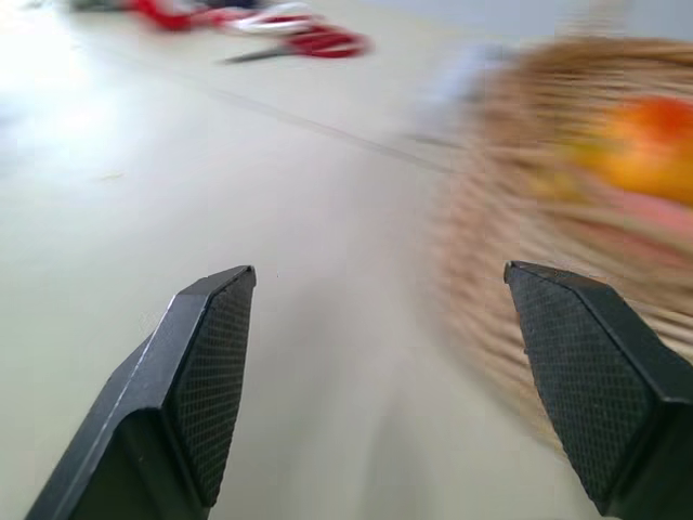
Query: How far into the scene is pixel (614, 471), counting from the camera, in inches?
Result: 2.5 in
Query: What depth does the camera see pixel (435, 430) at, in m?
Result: 0.157 m
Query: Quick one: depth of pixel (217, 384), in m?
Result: 0.073 m
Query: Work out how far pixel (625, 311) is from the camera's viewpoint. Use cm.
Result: 6.9 cm
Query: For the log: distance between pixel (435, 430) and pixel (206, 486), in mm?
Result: 110 mm
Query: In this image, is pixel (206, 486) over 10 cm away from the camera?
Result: No
